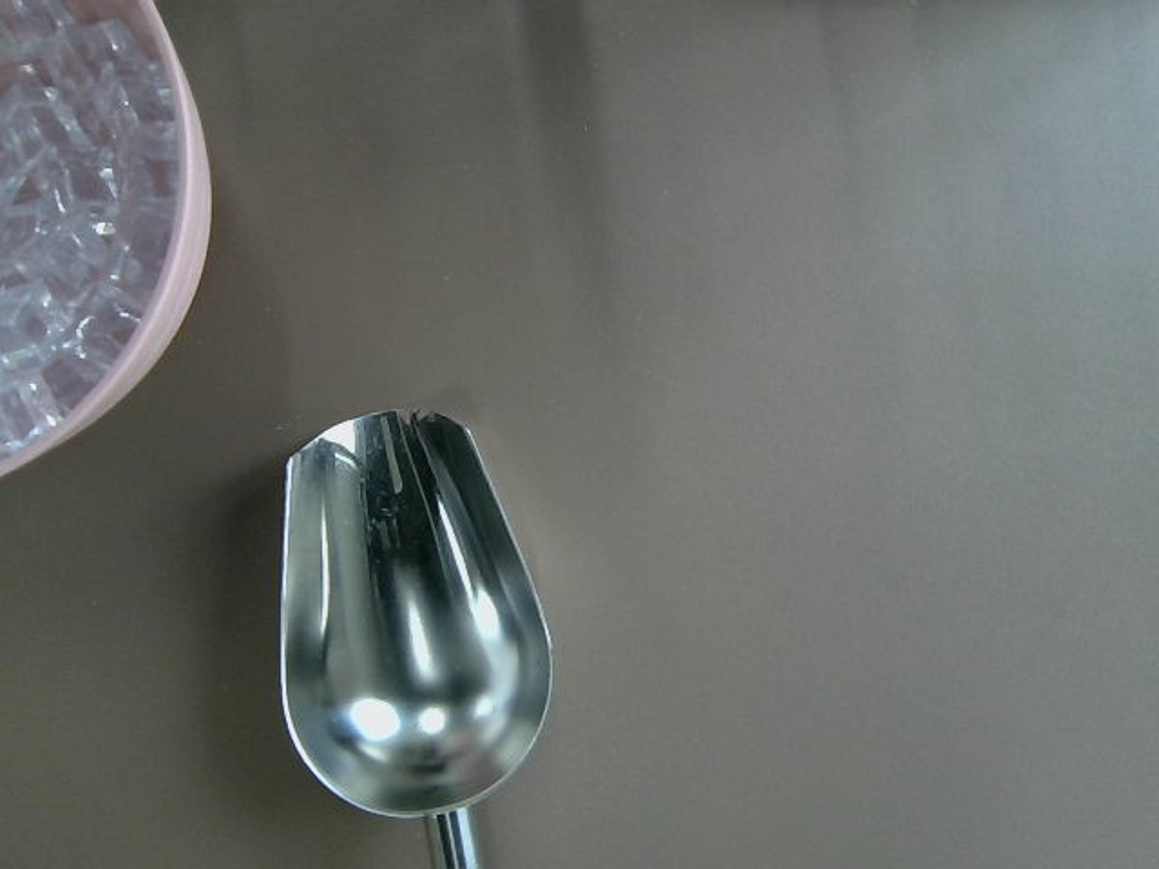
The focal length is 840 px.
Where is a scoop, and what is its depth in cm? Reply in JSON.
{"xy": [413, 634], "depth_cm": 31.8}
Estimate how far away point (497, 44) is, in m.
0.337
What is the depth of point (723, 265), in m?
0.350
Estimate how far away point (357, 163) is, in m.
0.334
